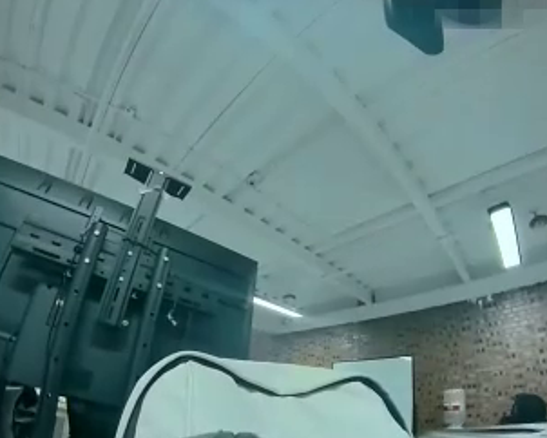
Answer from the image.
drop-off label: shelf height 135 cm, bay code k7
Do you think the point seen at 265,400 or the point at 67,315 is closer to the camera?
Answer: Of the point at 67,315 and the point seen at 265,400, the one nearer the lens is the point seen at 265,400.
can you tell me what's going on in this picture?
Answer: it's a tilted view up into a room with a white beamed ceiling, a brick wall, the back of a big dark panel on a mount, and a pale object with dark trim in front.
Is the point at 40,216 set back farther from the camera than the point at 421,114? Reply YES or NO.
Answer: NO
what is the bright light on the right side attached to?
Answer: it's up on the white ceiling.
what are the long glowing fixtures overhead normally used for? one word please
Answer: lighting
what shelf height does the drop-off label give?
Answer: 135 cm
